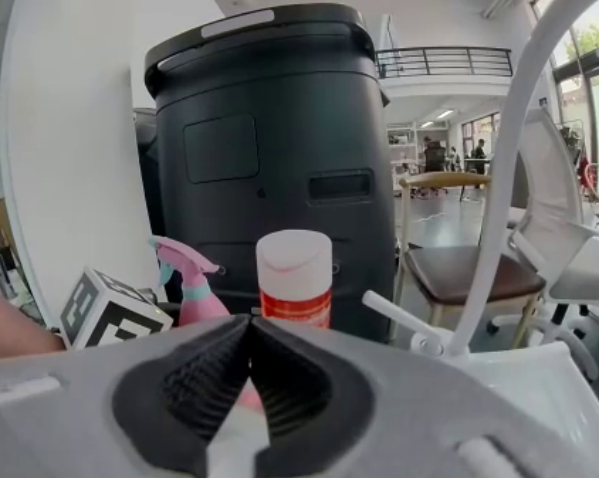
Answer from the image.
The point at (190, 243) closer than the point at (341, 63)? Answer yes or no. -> no
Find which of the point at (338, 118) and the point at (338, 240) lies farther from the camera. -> the point at (338, 240)
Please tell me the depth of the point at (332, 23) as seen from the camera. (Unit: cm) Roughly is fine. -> 27 centimeters
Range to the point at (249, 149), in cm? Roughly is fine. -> 37 centimeters
